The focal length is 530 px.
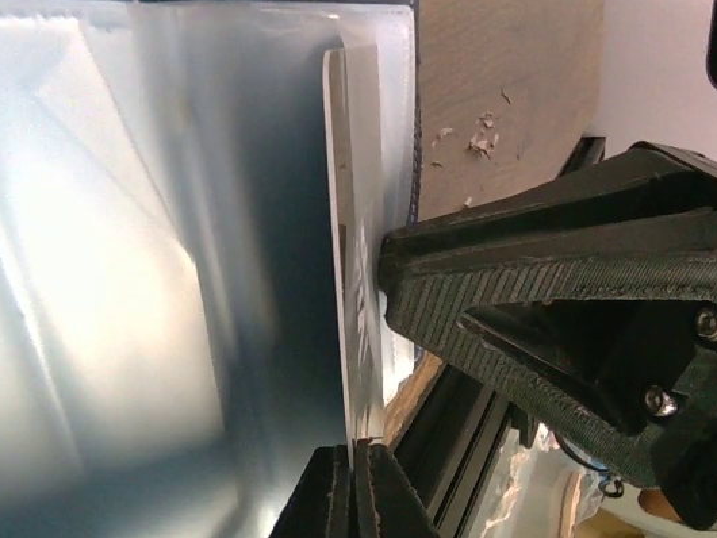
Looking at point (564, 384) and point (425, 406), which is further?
point (425, 406)

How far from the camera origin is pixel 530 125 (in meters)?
0.281

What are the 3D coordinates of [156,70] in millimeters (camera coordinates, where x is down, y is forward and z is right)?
(-25, 67, -26)

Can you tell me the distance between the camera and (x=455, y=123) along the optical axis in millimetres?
182

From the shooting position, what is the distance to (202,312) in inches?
3.15

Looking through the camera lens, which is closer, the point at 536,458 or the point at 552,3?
the point at 552,3

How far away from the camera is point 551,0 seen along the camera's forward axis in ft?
0.965

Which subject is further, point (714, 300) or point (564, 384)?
point (564, 384)

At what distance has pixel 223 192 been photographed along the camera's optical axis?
81 millimetres

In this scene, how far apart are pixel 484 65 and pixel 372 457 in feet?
0.553

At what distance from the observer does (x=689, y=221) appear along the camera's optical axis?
108 mm

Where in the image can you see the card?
[355, 294]

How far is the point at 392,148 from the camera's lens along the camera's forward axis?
127mm

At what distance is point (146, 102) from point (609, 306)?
0.383ft

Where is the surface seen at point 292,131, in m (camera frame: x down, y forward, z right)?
(-0.024, 0.095, -0.012)

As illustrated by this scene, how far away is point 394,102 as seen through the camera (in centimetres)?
12.5

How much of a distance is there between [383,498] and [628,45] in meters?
0.595

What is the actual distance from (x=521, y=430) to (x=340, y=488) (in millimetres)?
254
